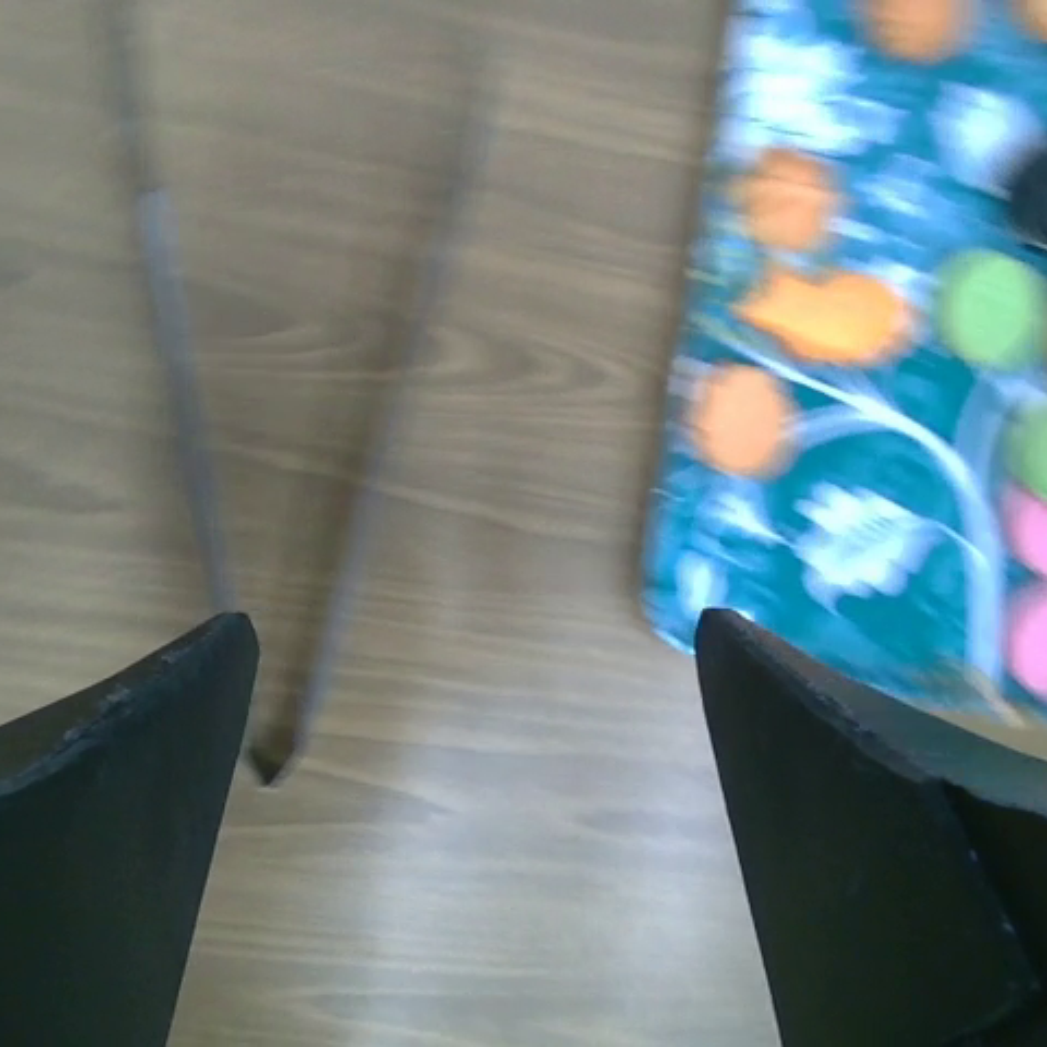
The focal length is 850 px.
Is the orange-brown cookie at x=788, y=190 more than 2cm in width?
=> Yep
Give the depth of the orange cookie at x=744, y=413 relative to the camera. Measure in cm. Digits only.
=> 31
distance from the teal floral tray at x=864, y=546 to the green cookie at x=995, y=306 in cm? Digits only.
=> 11
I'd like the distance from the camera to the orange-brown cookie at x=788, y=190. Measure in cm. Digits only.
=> 32
